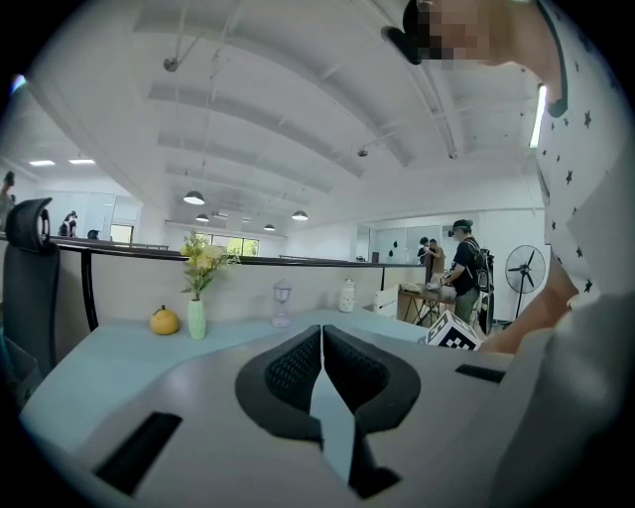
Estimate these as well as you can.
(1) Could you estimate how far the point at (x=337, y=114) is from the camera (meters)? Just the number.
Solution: 2.21
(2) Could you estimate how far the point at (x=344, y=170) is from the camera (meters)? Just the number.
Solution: 3.99
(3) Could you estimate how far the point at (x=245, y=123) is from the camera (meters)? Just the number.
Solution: 2.33
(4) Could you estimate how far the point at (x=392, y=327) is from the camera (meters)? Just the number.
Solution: 0.59
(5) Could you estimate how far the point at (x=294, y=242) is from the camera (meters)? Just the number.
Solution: 5.82
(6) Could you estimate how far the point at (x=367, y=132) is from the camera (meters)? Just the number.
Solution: 2.39
